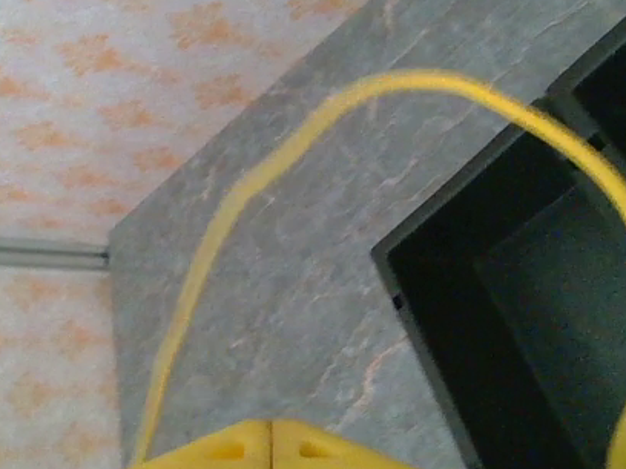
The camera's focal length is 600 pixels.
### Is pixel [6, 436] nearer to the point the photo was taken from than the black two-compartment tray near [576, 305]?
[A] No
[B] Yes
[A] No

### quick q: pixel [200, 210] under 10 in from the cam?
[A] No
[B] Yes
[A] No

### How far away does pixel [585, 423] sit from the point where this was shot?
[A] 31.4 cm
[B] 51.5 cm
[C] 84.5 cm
[A] 31.4 cm

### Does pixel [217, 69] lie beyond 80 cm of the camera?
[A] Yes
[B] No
[B] No

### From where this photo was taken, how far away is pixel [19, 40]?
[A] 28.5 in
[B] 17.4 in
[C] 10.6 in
[B] 17.4 in

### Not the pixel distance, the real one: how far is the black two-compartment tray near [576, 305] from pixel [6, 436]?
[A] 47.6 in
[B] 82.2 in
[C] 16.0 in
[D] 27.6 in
[D] 27.6 in

